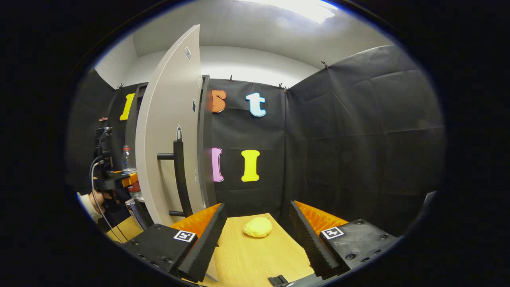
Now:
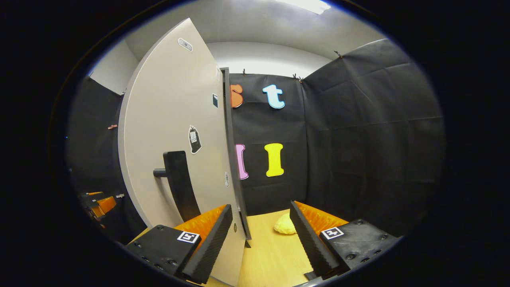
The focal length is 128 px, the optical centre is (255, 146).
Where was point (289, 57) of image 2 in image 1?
[278, 67]
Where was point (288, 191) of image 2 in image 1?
[262, 197]
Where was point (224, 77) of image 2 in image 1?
[203, 84]
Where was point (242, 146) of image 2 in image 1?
[219, 150]
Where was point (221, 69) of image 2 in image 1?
[203, 76]
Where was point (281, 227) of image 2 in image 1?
[249, 230]
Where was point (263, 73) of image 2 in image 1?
[249, 81]
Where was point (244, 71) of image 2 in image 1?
[231, 77]
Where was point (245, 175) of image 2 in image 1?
[220, 178]
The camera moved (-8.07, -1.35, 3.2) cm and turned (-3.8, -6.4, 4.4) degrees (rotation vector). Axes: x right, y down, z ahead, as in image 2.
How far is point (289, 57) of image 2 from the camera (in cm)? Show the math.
Same point in image 1: (278, 67)
Lens distortion: too large to triangulate
Estimated depth ≈ 138.3 cm
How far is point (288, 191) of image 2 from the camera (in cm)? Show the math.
Same point in image 1: (262, 197)
Lens distortion: too large to triangulate
Estimated depth ≈ 120.7 cm
